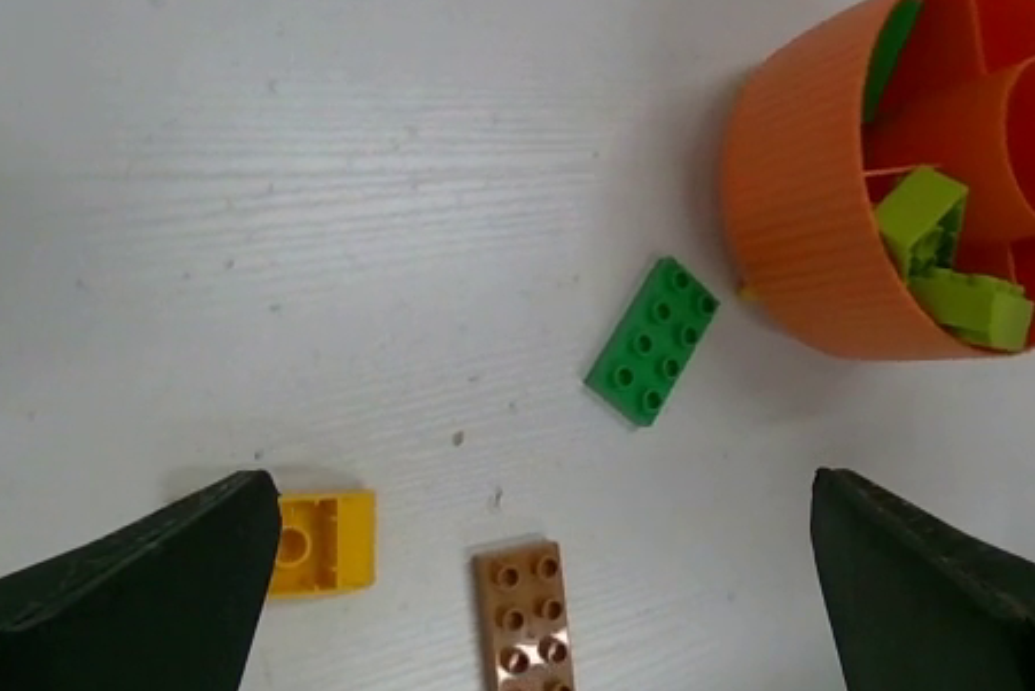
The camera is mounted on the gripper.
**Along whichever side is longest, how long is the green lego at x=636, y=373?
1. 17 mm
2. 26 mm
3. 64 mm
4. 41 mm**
3.

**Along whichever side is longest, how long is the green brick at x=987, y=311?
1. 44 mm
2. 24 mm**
1.

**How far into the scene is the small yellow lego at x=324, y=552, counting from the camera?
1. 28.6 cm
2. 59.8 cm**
1.

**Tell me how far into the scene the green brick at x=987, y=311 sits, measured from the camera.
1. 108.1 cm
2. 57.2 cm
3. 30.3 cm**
3.

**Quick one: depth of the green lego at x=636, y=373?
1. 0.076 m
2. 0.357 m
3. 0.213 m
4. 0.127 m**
2.

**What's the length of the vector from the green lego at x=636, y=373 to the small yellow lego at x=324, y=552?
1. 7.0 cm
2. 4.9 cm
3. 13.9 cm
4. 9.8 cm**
3.

